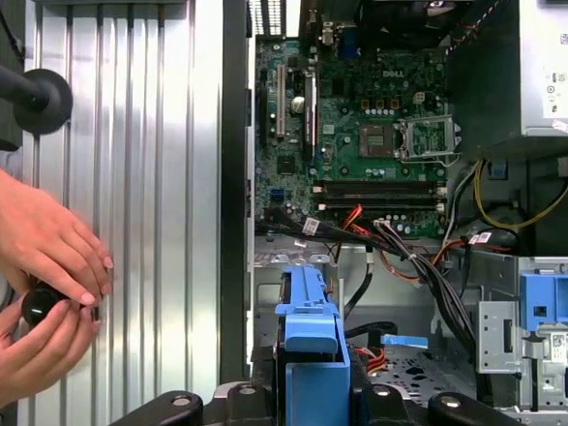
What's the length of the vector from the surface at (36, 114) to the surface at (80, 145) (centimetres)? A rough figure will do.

7 centimetres

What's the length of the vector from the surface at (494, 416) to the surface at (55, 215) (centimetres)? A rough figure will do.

48 centimetres

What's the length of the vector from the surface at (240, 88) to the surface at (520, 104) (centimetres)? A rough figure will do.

24 centimetres

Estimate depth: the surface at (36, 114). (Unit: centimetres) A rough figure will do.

48 centimetres

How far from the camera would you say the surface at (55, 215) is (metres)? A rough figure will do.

0.45 metres

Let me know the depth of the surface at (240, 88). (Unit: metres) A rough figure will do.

0.31 metres

